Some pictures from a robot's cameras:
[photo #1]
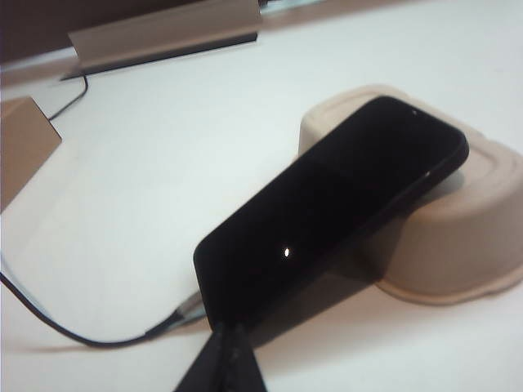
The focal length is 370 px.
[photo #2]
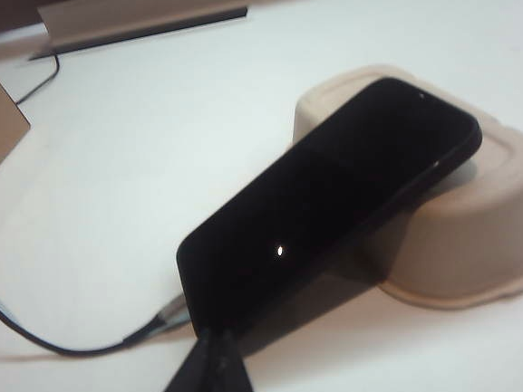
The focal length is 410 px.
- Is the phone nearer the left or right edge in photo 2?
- Right
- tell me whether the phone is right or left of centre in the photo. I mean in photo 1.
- Right
